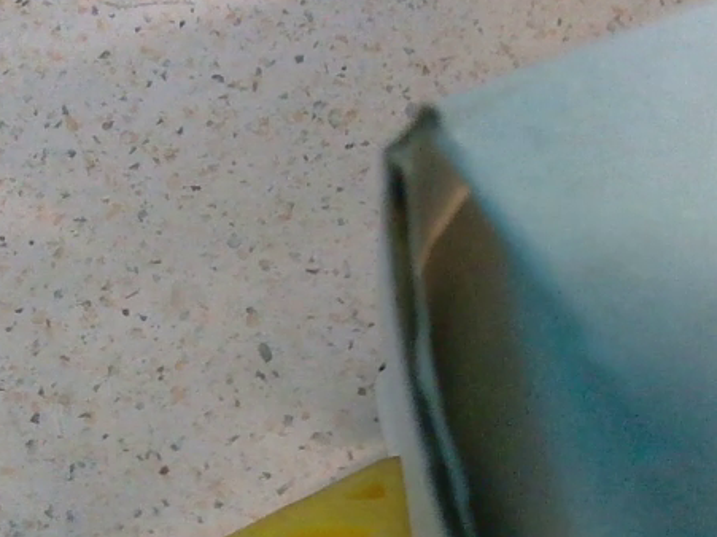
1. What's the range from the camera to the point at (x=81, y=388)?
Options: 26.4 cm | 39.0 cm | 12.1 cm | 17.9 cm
17.9 cm
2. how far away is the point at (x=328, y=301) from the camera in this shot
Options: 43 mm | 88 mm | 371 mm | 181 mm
181 mm
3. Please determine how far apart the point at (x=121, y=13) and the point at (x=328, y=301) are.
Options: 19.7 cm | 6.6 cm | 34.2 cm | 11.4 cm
11.4 cm
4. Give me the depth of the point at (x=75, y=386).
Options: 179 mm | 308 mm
179 mm
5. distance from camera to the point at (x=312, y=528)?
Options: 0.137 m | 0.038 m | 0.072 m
0.072 m
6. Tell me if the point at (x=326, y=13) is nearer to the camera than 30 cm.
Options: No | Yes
Yes
